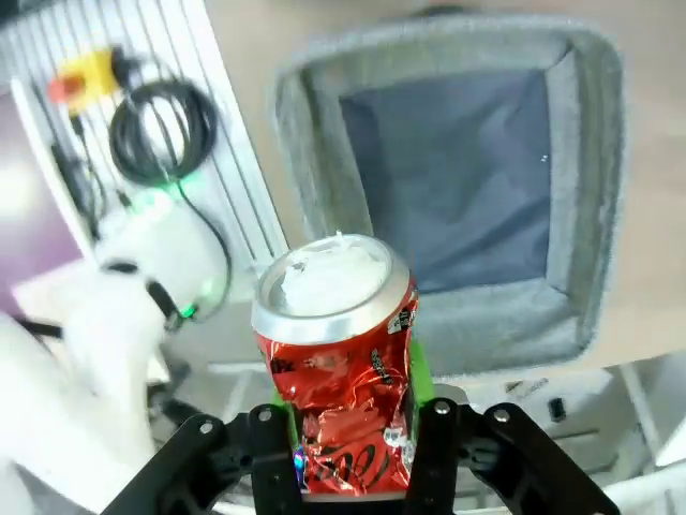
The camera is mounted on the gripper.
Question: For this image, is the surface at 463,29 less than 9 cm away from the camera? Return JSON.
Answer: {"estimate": false}

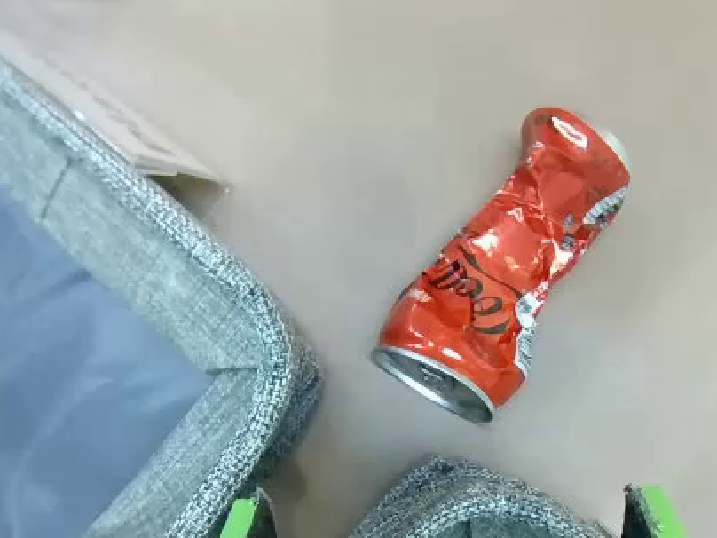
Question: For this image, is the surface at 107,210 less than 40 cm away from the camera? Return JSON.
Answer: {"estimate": true}

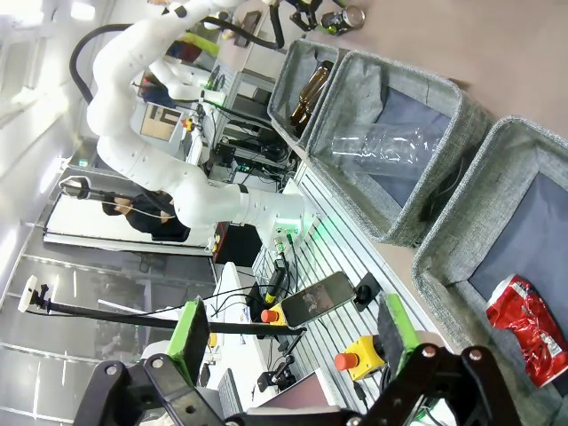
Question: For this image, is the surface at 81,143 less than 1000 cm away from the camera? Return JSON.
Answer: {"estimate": true}

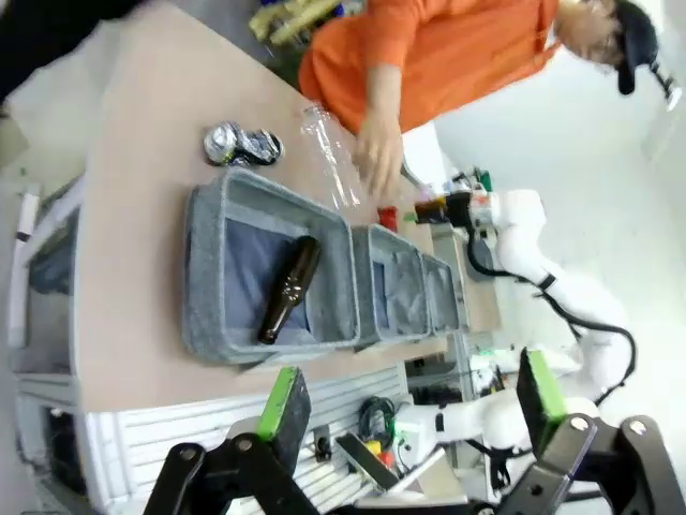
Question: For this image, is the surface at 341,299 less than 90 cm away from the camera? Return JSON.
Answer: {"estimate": true}

